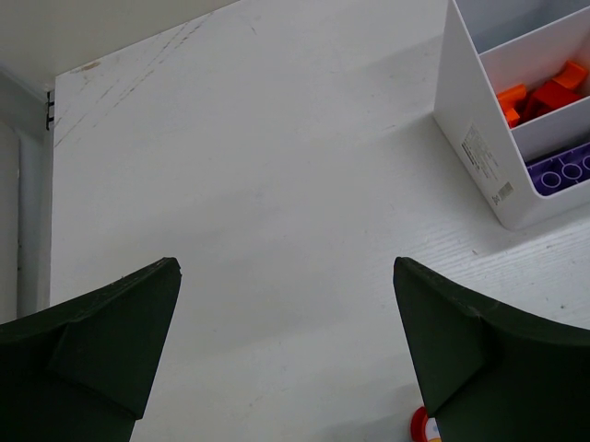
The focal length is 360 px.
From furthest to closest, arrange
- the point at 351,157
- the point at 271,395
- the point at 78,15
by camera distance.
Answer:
the point at 78,15
the point at 351,157
the point at 271,395

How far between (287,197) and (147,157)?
18.1 centimetres

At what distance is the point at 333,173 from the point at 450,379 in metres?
0.280

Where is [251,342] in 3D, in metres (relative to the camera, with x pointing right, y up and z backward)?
(-0.041, -0.102, -0.318)

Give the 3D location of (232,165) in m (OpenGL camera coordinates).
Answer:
(-0.070, 0.066, -0.389)

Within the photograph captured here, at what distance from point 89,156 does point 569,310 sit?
1.692ft

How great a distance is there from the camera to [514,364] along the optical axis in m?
0.067

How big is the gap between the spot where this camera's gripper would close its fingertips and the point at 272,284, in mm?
188

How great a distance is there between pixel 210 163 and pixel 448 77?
248 millimetres

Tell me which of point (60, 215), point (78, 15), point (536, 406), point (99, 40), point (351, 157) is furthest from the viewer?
point (99, 40)

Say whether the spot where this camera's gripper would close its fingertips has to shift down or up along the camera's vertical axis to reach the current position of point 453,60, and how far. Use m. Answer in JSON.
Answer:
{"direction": "up", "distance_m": 0.141}

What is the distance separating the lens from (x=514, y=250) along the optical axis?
0.975ft

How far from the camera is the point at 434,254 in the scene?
12.22 inches

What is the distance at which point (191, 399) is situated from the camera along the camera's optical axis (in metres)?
0.311

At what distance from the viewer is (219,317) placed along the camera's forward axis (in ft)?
1.090

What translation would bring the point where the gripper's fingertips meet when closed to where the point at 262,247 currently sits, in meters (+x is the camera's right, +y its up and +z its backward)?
(-0.028, -0.004, -0.198)

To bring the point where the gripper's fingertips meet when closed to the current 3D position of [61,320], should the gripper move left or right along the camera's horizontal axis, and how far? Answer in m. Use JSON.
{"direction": "left", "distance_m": 0.049}

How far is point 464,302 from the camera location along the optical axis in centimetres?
9.3

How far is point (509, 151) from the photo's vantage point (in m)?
0.248

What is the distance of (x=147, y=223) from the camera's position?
1.267 feet

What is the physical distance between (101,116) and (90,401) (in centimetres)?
46.1

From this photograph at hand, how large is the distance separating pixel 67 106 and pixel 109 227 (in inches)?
8.31

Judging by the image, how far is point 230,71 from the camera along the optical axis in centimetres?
43.9

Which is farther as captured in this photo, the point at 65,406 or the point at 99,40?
the point at 99,40

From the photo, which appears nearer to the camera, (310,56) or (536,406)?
(536,406)

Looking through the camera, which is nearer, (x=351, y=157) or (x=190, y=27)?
(x=351, y=157)

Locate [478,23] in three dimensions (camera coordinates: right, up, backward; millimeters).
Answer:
(140, 156, -275)
